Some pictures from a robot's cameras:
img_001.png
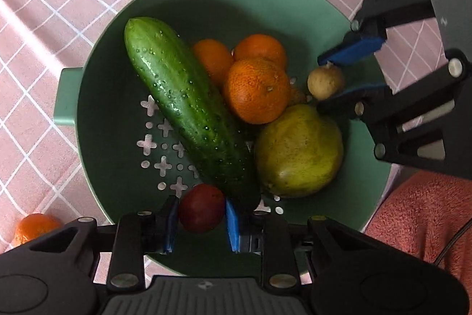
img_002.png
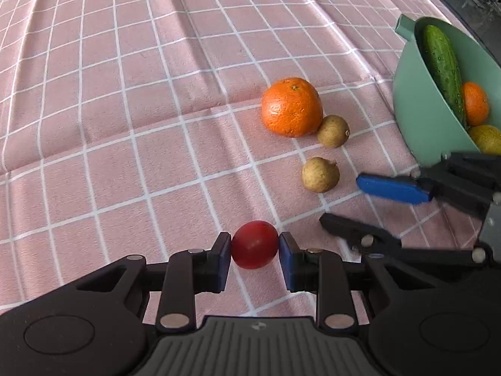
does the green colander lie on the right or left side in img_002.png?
Right.
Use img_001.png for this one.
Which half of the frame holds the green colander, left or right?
Left.
